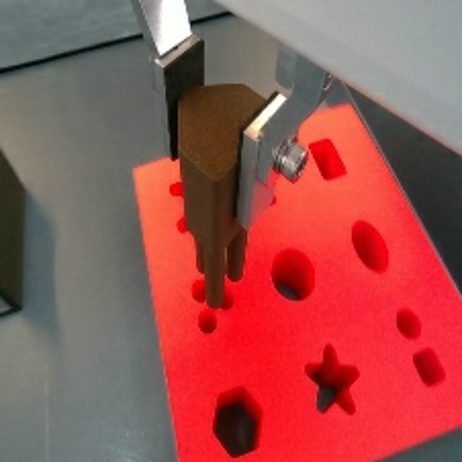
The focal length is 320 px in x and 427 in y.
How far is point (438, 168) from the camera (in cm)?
32.3
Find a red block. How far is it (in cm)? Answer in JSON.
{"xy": [344, 293], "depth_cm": 24.7}
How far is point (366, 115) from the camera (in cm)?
37.4
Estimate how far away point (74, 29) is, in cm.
45.4
